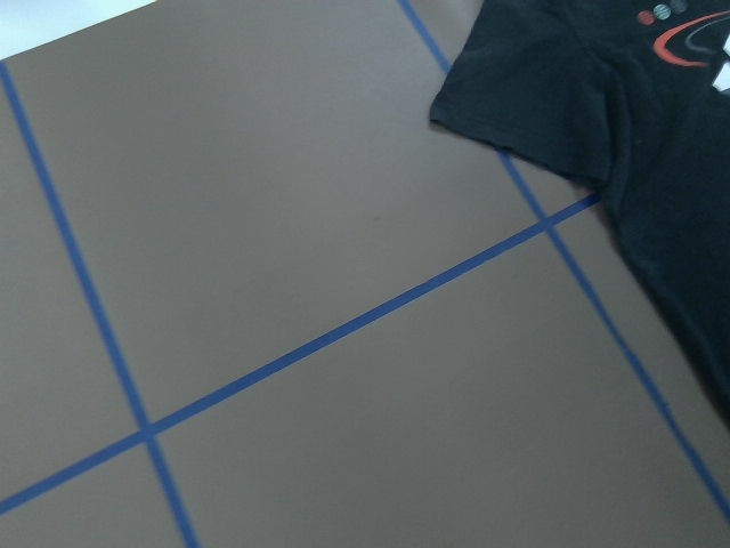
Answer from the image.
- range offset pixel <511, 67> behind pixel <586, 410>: 88 millimetres.
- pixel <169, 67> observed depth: 512 millimetres.
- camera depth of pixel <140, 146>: 487 millimetres.
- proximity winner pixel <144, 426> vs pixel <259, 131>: Pixel <144, 426>.
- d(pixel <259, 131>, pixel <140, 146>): 108 millimetres.
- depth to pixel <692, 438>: 466 millimetres.
